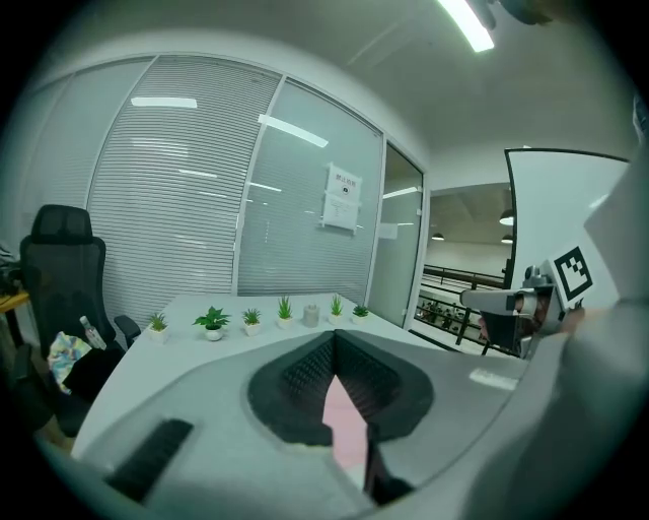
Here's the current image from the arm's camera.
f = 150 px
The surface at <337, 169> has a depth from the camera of 1.088 m.
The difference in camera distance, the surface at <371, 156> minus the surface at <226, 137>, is 0.597 m.
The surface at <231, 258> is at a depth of 0.807 m.
